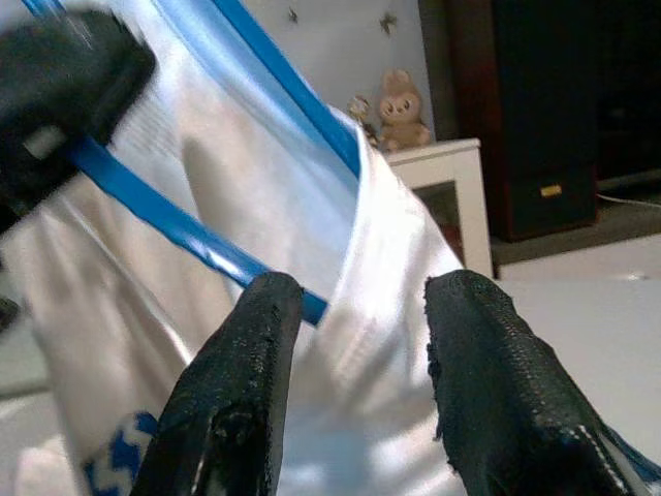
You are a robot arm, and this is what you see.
Which is closest to the camera between the point at (353, 136) and the point at (365, 378)?
(A) the point at (353, 136)
(B) the point at (365, 378)
Answer: (B)
Which is closest to the camera between the point at (263, 349) and the point at (374, 154)?
(A) the point at (263, 349)
(B) the point at (374, 154)
Answer: (A)
Which is closest to the camera between the point at (257, 341) and the point at (357, 304)?
(A) the point at (257, 341)
(B) the point at (357, 304)
Answer: (A)
Give the 3D distance separating the point at (19, 475) and the point at (353, 136).
(A) 12 centimeters
(B) 30 centimeters
(C) 18 centimeters
(D) 48 centimeters
Answer: (D)
Along the viewing direction, how far away is the point at (19, 475)?
(A) 82 centimeters
(B) 40 centimeters
Answer: (B)
